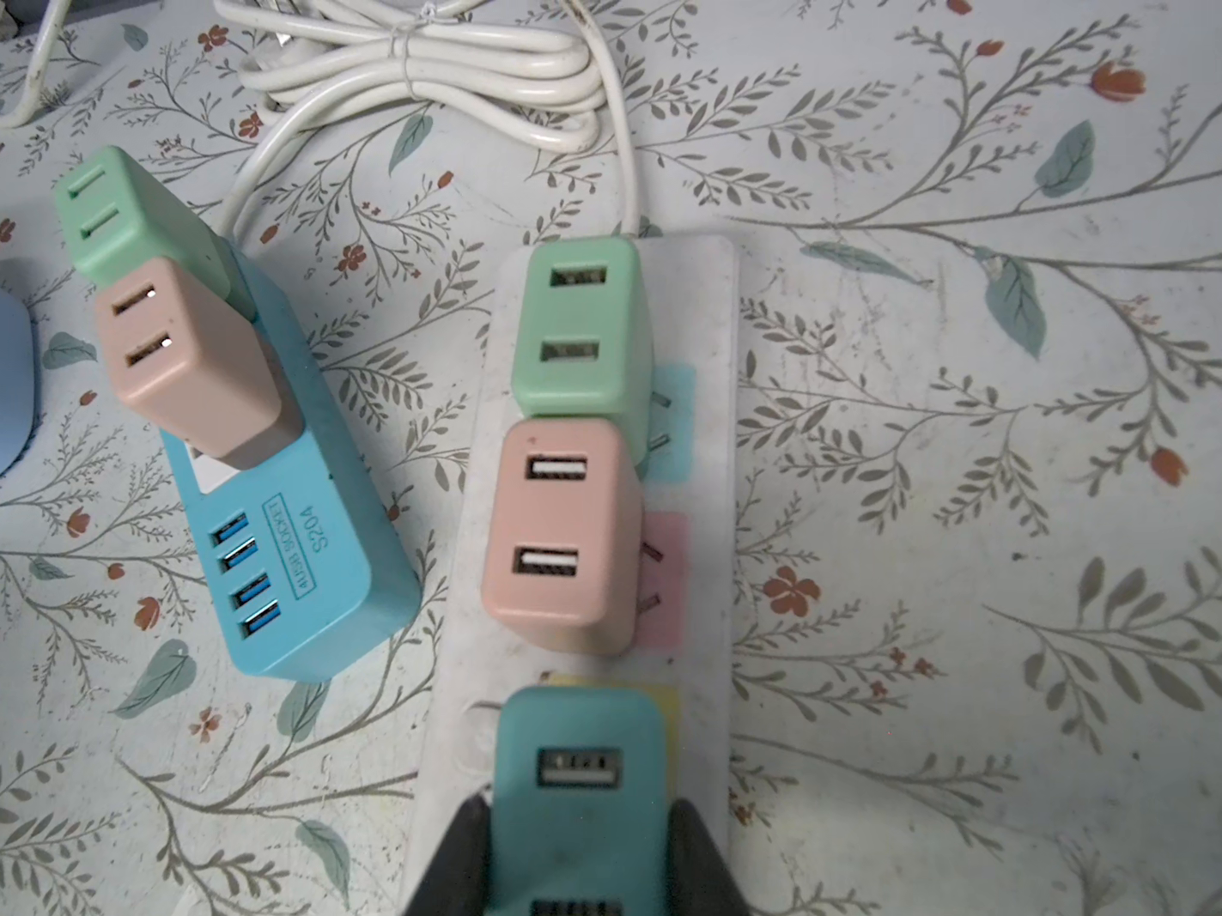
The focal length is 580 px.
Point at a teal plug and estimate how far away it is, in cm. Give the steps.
Location: (577, 857)
Endpoints: (490, 858), (668, 858)
Span in the image = 668 - 490 = 178 px
Real span: about 2.5 cm
Distance = focal length * real span / span in the image = 580 * 2.5 / 178 = 8.1 cm
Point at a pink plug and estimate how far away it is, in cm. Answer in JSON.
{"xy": [557, 534], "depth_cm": 11.2}
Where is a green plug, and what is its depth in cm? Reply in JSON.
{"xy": [580, 330], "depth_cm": 12.4}
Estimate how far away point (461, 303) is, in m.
0.227
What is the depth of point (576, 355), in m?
0.127
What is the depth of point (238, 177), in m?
0.251
